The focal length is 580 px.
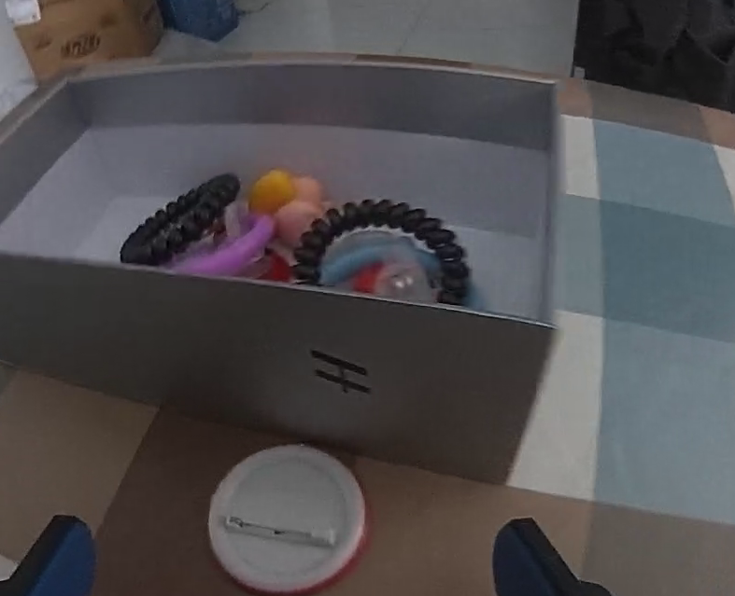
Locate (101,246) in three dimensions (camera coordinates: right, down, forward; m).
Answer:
(-0.107, -0.023, 0.216)

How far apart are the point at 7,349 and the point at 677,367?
219 mm

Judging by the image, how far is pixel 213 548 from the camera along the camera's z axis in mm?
130

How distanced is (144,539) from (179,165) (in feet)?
0.472

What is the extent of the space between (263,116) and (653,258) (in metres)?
0.146

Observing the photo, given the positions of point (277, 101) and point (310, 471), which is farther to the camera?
point (277, 101)

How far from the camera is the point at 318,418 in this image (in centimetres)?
14.0

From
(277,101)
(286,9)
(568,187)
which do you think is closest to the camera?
(277,101)

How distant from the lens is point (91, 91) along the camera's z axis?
0.197 meters

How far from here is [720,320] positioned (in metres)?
0.171

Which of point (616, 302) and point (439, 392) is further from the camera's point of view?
point (616, 302)

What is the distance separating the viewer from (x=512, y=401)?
114 mm

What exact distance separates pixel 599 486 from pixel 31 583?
0.133m

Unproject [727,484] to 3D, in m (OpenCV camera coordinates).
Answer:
(0.103, 0.048, 0.134)

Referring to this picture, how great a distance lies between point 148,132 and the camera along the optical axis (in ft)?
0.682

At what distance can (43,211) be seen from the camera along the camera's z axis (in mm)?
194

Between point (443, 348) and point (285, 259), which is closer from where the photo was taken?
point (443, 348)

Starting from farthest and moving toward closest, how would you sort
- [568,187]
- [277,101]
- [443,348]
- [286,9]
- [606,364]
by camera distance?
[286,9], [568,187], [277,101], [606,364], [443,348]

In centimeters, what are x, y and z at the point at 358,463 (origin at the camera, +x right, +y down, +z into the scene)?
(-0.2, 4.4, 14.8)

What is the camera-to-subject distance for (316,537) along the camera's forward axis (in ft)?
0.430

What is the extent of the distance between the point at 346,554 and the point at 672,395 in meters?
0.106

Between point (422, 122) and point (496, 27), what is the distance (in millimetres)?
1319

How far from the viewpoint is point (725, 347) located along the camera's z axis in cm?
16.4
